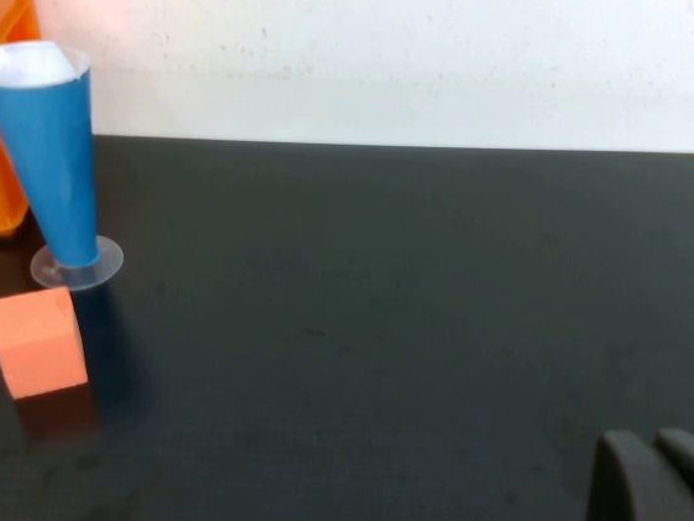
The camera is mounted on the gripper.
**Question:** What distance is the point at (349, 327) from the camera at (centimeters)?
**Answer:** From where the picture was taken, the point at (349, 327) is about 43.2 centimeters away.

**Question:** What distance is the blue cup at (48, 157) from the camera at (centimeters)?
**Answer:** From where the picture was taken, the blue cup at (48, 157) is about 40.2 centimeters away.

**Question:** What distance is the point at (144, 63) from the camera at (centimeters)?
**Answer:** From where the picture was taken, the point at (144, 63) is about 57.6 centimeters away.

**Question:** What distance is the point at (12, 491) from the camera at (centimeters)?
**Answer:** From where the picture was taken, the point at (12, 491) is about 33.3 centimeters away.

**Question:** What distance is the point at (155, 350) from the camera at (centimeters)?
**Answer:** From where the picture was taken, the point at (155, 350) is about 40.9 centimeters away.

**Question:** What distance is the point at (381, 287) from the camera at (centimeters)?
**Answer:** From where the picture was taken, the point at (381, 287) is about 46.2 centimeters away.

